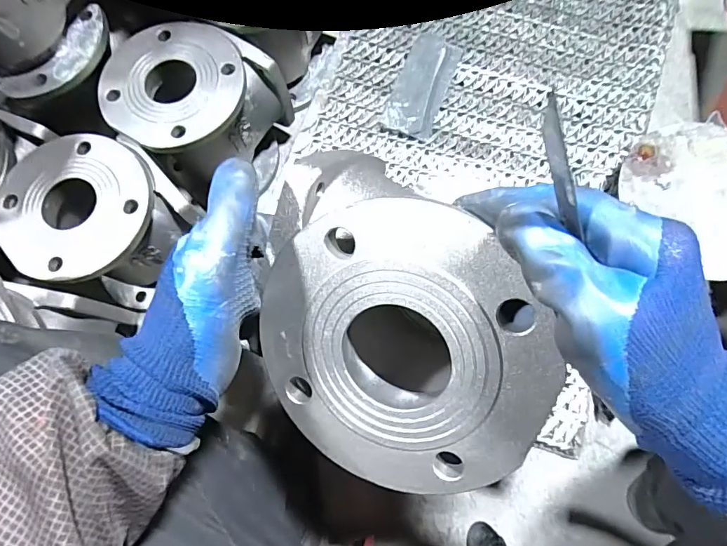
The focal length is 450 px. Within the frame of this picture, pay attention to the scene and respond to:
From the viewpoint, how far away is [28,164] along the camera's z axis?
54.2cm

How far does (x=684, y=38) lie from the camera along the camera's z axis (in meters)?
0.75

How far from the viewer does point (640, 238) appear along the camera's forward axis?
0.578 ft

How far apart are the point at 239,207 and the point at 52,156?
0.45 metres

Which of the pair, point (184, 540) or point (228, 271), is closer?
point (228, 271)

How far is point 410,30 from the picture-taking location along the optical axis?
0.56 meters

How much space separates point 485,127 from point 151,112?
401mm

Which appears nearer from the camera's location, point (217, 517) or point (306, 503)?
point (217, 517)

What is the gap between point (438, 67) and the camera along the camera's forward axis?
0.53 metres

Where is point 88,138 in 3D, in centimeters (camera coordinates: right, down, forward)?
(-32.7, -16.0, 54.7)

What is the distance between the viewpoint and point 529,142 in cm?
52.2

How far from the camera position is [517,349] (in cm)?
23.2

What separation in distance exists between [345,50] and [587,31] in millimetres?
298

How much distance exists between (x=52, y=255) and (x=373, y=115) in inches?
15.61

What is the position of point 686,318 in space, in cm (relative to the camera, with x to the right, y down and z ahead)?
(12.4, 1.7, 17.0)

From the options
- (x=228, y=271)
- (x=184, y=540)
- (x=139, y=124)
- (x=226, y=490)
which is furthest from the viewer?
(x=139, y=124)

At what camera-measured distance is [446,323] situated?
0.791 feet

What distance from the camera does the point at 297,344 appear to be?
0.925 feet

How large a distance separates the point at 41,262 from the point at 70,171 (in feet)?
0.36

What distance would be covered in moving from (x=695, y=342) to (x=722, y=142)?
0.41m

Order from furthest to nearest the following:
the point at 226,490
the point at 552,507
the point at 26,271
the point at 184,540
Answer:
1. the point at 552,507
2. the point at 26,271
3. the point at 226,490
4. the point at 184,540

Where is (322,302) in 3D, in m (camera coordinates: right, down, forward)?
(-0.024, 0.017, 0.266)

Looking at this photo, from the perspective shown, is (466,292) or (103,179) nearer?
(466,292)
